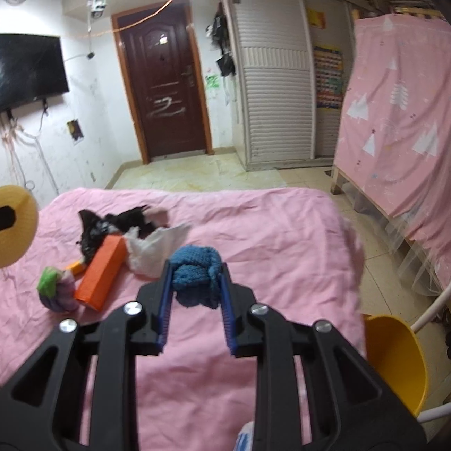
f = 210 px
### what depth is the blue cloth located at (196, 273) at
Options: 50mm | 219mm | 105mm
105mm

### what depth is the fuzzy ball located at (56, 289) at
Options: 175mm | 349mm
175mm

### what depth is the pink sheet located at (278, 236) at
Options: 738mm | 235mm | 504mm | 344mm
235mm

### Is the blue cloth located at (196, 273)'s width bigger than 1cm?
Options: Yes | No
Yes

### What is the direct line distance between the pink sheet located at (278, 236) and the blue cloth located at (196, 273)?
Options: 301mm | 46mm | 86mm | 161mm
161mm

